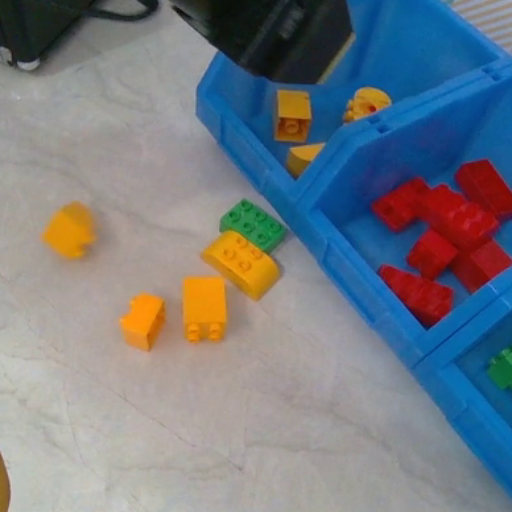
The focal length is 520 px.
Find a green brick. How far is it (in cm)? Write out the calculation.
Position in the image: (248, 221)
Edge pixels: (227, 212), (283, 238)
Span in the image = sqrt((283 - 227)^2 + (238 - 212)^2) = 62 px
Real span: about 5.3 cm
Distance from the camera = focal length * real span / span in the image = 520 * 5.3 / 62 = 44.5 cm
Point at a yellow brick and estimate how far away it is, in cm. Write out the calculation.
Position in the image: (248, 267)
Edge pixels: (215, 241), (270, 285)
Span in the image = sqrt((270 - 215)^2 + (285 - 241)^2) = 70 px
Real span: about 5.9 cm
Distance from the camera = focal length * real span / span in the image = 520 * 5.9 / 70 = 43.8 cm
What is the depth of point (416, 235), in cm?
47.8
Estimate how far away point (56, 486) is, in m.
0.340
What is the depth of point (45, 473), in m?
0.343
